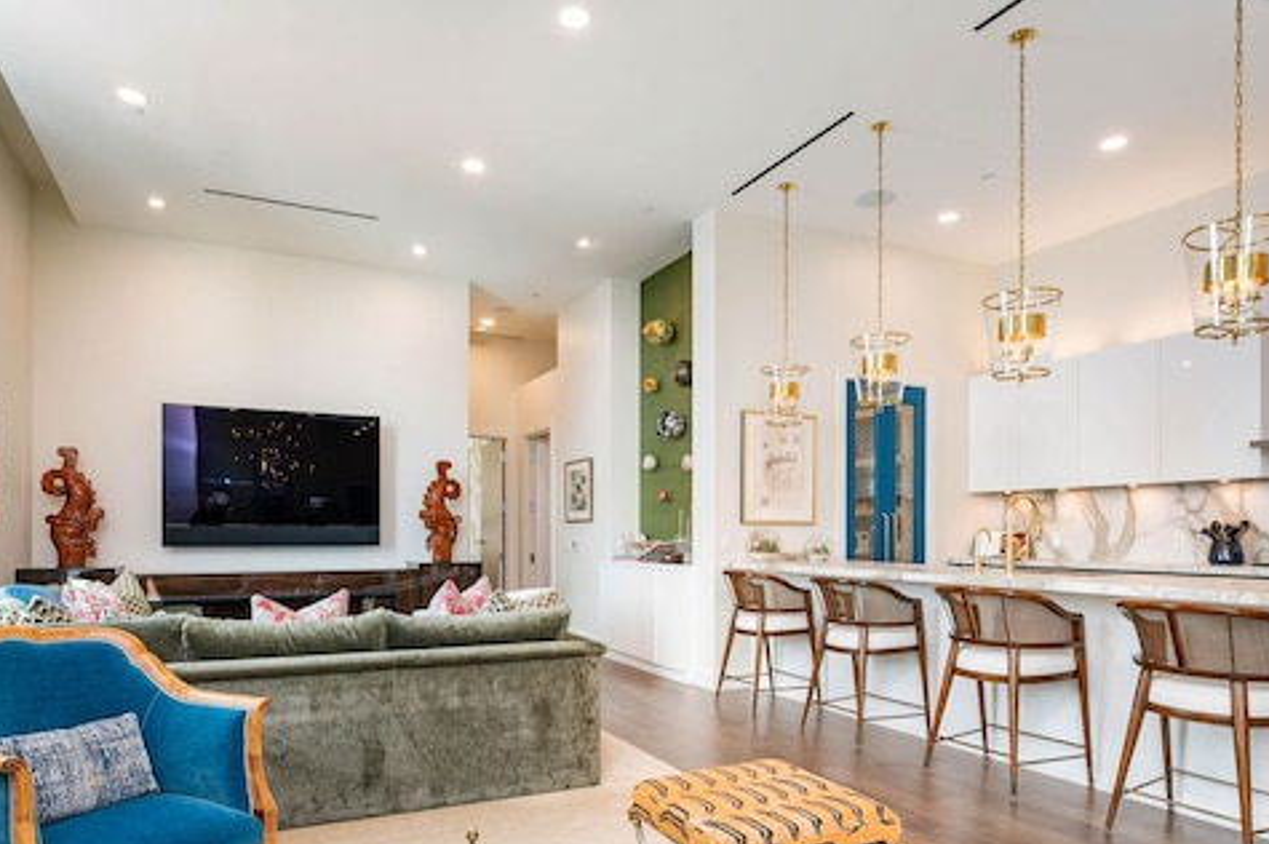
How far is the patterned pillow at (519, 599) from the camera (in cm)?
369.7
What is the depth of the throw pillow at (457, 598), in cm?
365.4
